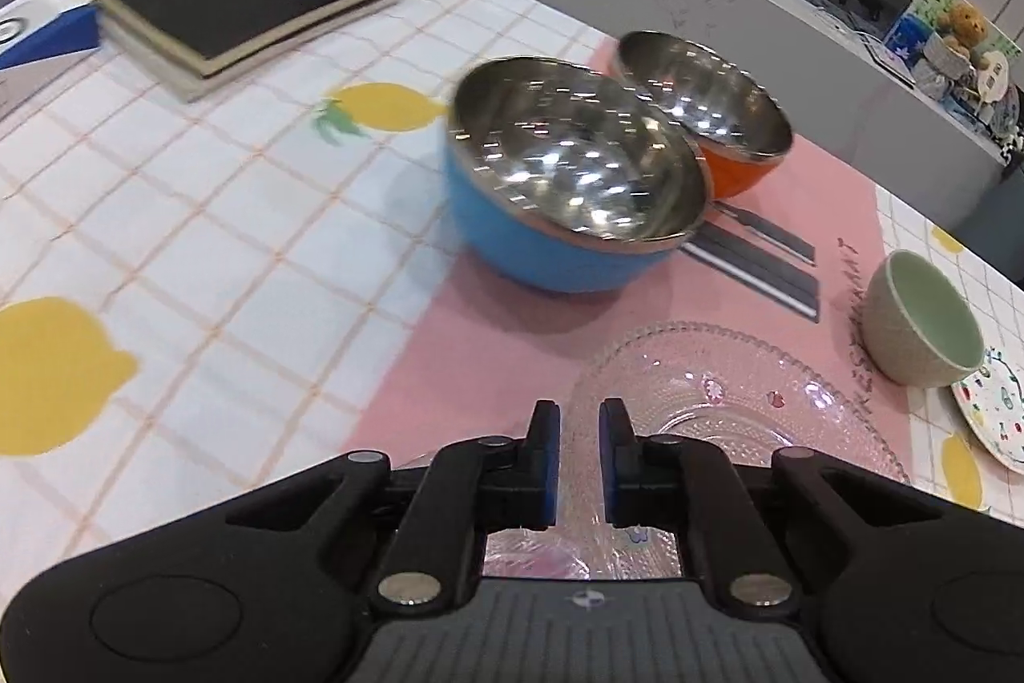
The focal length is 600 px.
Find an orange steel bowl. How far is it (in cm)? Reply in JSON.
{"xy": [713, 114], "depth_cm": 40.4}
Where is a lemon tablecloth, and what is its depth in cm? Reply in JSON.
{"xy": [184, 234], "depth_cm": 24.2}
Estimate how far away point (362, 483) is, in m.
0.085
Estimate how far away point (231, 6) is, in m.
0.327
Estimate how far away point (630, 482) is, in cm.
9.8
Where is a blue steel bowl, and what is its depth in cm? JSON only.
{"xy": [577, 186], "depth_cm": 31.0}
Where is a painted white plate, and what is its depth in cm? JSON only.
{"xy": [1001, 410], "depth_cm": 40.7}
